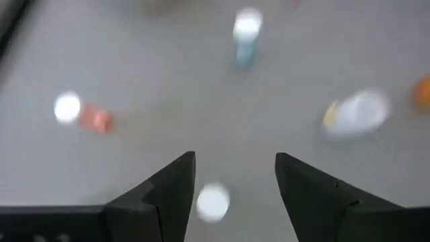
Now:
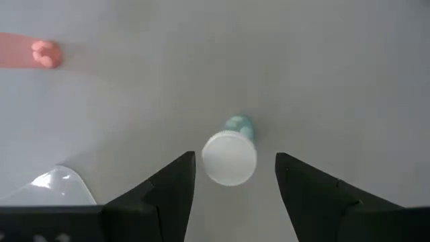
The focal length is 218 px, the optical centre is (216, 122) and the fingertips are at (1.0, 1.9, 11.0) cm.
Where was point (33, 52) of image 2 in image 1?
[95, 118]
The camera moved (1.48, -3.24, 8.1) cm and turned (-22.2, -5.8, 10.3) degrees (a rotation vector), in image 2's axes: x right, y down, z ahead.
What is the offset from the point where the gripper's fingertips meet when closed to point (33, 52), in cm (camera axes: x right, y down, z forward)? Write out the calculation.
Same point in image 1: (95, 118)
Lens distortion: small
Corrected for the turn = (95, 118) rotated by (22.2, 5.8, -10.3) degrees = (109, 53)
Shift in x = 109 − 33 = 76 px
Pixels from centre = 109 − 216 = -107 px
Depth = (focal length × move right − pixels from centre × move ahead) ÷ shift = (218 × 1.48 − (-107) × 8.1) ÷ 76 = (322.64 − (-866.7)) ÷ 76 = 1189.34 ÷ 76 = 15.6 cm
Right of the camera ≈ -13.3 cm
Down from the camera ≈ -5.2 cm
From the fingertips = (right, down, depth) − fingertips = (-13.3, -5.2, 15.6) − (1.0, 1.9, 11.0) = (-14.3, -7.1, 4.6) cm
Would closing now pinch that exact spot? no
